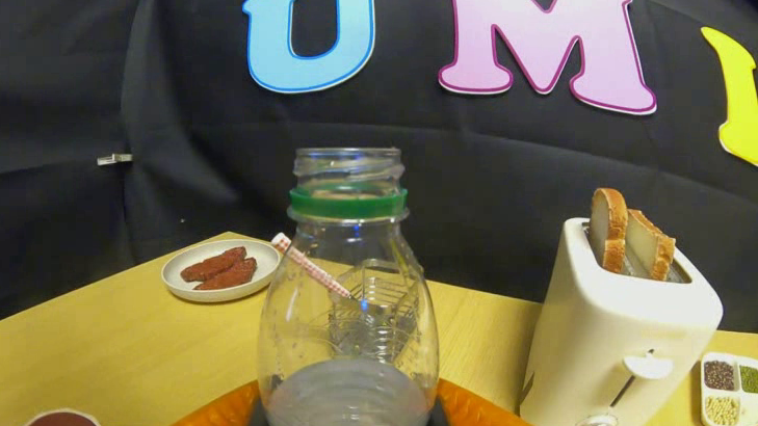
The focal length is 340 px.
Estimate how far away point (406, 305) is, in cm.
9.2
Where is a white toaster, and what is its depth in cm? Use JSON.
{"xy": [626, 327], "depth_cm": 13.8}
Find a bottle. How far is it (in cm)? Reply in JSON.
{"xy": [348, 346], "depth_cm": 8.7}
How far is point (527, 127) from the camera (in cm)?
42.3
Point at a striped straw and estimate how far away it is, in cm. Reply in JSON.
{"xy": [297, 258], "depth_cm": 9.3}
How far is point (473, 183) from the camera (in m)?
0.50
